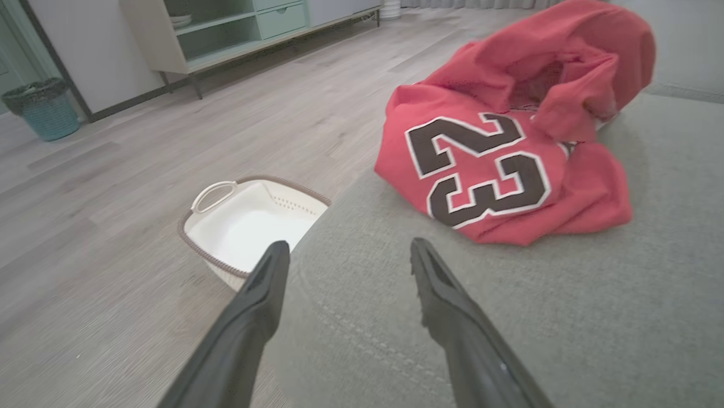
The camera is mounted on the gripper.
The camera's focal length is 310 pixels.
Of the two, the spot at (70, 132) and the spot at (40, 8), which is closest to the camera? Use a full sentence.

Comparing the spot at (70, 132) with the spot at (40, 8), the nearer to the camera is the spot at (40, 8).

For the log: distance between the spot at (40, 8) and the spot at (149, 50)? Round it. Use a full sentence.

The spot at (40, 8) and the spot at (149, 50) sit about 0.5 m from each other.

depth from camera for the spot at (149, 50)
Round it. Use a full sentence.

Relative to the camera, the spot at (149, 50) sits at a depth of 1.6 m.

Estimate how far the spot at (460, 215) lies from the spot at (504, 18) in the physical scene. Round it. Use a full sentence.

distance from the spot at (504, 18) to the spot at (460, 215) is roughly 3.2 m

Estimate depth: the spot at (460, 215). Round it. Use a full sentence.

The spot at (460, 215) lies at roughly 0.2 m from the camera.

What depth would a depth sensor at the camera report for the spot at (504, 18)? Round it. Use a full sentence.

Relative to the camera, the spot at (504, 18) sits at a depth of 2.8 m.

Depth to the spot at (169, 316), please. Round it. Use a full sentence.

Measured from the camera, the spot at (169, 316) is 0.6 m away.

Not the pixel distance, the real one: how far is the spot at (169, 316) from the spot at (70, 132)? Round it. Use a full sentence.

The Euclidean distance from the spot at (169, 316) to the spot at (70, 132) measures 1.5 m.

